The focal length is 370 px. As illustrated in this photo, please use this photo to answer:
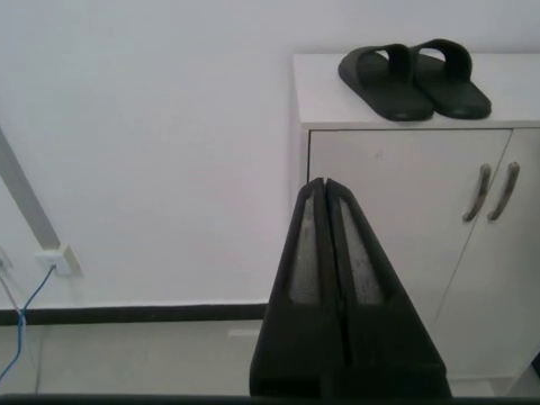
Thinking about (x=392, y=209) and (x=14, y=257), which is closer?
(x=392, y=209)

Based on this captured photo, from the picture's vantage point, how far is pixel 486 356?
2.311 feet

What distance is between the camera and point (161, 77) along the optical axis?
63.3 cm

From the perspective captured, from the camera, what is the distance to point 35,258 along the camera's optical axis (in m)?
0.836

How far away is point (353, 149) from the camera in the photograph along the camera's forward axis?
410 mm

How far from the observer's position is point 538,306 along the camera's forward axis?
1.982ft

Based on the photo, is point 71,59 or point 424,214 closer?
point 424,214

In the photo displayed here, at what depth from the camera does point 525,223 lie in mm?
489

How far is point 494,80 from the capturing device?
1.664 ft

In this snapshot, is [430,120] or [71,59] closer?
[430,120]

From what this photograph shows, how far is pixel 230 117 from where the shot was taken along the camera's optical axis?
675 millimetres

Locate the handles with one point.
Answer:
[507,192]

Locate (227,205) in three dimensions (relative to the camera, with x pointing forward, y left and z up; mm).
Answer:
(783, 89, -6)

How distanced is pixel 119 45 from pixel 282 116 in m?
0.287

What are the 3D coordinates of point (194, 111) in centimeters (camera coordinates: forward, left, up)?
(66.8, 13.5, 16.1)

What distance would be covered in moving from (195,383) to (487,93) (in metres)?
0.856

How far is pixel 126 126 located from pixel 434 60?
52.8cm

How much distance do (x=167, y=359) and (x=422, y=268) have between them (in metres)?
0.691
